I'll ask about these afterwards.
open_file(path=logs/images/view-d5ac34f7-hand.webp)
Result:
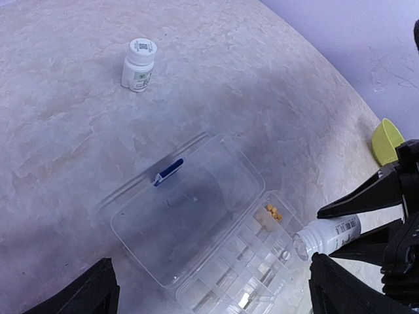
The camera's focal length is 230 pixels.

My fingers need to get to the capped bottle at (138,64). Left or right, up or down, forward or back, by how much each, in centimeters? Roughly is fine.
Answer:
I can touch the capped bottle at (138,64) with my fingertips by moving 6 cm to the left, 8 cm up and 14 cm forward.
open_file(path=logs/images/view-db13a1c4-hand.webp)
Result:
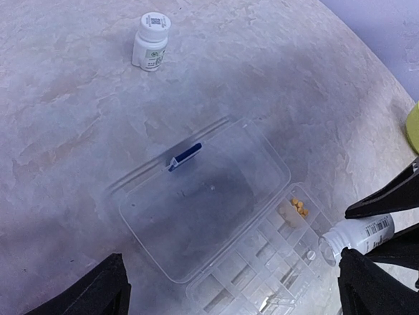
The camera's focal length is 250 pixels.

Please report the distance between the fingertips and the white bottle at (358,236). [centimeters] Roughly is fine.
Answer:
The gap from the gripper tips to the white bottle at (358,236) is around 10 cm.
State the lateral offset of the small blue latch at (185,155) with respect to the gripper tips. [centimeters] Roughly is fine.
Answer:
The side offset from the fingertips to the small blue latch at (185,155) works out to 3 cm to the left.
